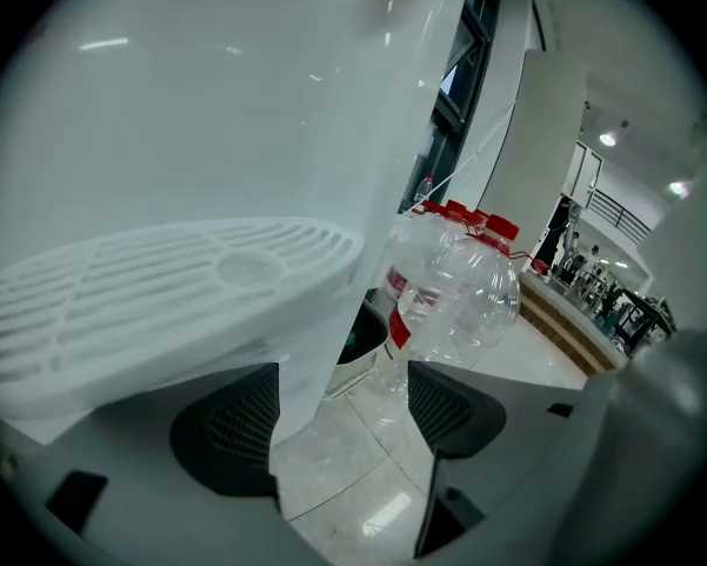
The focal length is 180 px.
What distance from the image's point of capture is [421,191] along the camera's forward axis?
2.511 ft

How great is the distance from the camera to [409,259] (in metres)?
0.513

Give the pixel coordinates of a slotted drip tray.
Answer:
(167, 287)

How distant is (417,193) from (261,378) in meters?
0.928

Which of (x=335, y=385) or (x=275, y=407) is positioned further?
(x=335, y=385)

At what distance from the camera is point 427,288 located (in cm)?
34.5

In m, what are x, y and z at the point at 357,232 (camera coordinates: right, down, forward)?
(0.002, -0.030, 0.101)

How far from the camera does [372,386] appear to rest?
1.591 ft

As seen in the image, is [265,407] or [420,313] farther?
[420,313]

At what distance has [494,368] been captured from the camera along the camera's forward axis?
0.664m

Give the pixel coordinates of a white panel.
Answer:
(332, 328)

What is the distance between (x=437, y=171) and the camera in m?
1.093

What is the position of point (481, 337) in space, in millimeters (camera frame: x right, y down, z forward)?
(249, 107, 295)

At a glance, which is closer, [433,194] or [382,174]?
[382,174]

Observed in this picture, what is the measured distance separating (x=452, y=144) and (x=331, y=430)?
164.8 cm

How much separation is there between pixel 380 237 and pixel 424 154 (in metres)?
1.405

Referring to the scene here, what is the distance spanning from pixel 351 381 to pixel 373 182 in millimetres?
413

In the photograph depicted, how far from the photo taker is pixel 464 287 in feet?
0.968

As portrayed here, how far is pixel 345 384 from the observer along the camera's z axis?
1.224ft
